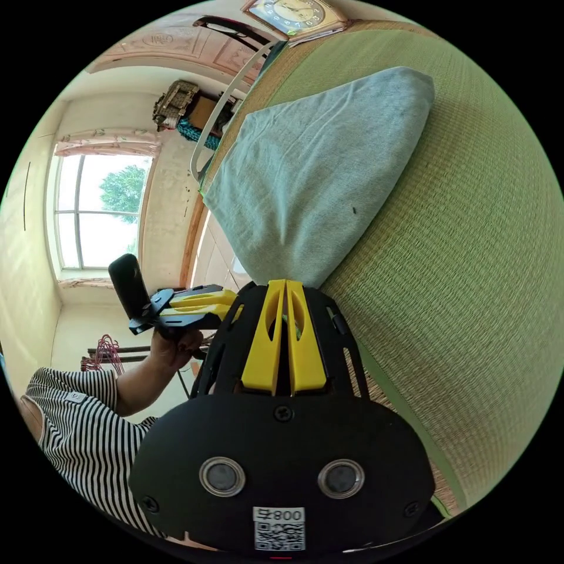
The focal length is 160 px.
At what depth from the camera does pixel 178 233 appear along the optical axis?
8.110 ft

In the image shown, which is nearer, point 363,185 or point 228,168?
point 363,185

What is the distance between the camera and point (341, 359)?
6.7 cm

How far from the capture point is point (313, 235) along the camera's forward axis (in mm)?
171

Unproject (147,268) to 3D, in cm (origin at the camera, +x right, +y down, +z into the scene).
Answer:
(-259.5, -34.7, 250.1)

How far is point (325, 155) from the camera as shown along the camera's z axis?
0.149m

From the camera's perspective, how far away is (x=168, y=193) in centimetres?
192.9

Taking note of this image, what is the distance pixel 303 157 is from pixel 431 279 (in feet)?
0.661

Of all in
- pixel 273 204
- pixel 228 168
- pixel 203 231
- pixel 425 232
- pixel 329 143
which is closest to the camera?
pixel 425 232

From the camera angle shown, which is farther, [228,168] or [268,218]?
[228,168]

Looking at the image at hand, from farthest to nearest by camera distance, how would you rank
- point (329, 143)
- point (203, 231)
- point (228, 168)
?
point (203, 231)
point (228, 168)
point (329, 143)

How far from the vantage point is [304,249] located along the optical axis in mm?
179

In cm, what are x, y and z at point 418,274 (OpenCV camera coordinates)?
(12.0, -1.1, 11.7)

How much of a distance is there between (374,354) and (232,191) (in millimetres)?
345

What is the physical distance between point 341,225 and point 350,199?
2.9 cm

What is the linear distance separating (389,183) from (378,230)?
48mm

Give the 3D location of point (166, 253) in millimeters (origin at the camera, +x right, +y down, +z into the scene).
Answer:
(-2174, -620, 2570)

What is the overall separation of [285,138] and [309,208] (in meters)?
0.146

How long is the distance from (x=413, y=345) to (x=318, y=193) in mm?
183

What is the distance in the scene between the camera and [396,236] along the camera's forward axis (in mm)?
130

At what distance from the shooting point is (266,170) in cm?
22.8

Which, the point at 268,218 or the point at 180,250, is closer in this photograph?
the point at 268,218

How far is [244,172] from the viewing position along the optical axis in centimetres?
25.9
